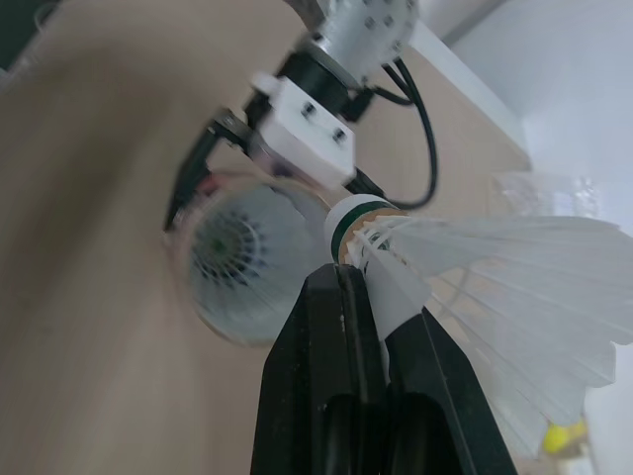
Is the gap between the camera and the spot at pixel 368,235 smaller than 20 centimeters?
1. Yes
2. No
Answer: 1
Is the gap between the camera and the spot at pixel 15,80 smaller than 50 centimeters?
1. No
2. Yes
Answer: 2
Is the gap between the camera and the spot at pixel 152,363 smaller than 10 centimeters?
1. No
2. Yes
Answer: 1
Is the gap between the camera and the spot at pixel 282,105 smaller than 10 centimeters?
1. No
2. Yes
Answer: 1
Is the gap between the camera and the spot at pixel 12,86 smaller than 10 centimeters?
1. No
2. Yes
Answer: 1
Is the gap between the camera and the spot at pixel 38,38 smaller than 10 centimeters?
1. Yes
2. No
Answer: 2
